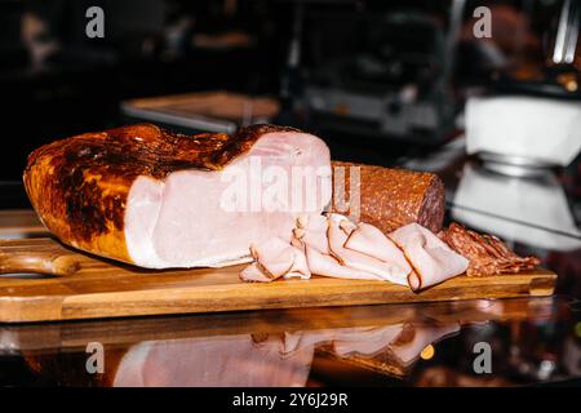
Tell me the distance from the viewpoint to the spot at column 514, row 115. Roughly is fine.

I'd say 147 centimetres.

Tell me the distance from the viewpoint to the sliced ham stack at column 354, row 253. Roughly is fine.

I'd say 103 centimetres.

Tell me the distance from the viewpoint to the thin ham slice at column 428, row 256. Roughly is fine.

I'd say 102 centimetres.

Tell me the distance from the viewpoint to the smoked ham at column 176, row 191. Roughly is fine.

I'd say 101 centimetres.

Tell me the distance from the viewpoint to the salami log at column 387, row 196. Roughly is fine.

I'd say 112 centimetres.

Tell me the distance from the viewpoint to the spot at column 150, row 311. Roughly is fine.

I'd say 96 centimetres.

